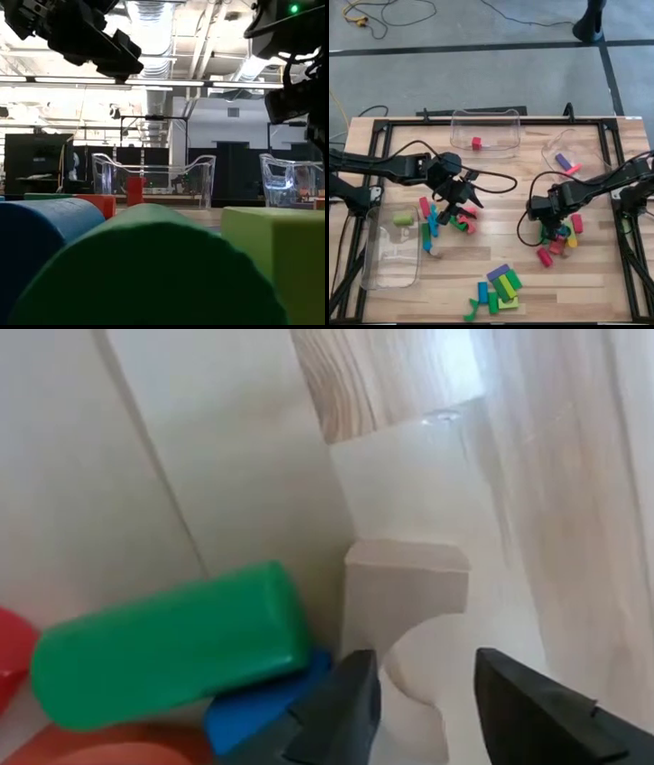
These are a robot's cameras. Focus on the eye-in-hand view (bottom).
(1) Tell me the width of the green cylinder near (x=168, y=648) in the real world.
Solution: 3 centimeters
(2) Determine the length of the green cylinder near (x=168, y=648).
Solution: 7 centimeters
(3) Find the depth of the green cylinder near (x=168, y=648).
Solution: 11 centimeters
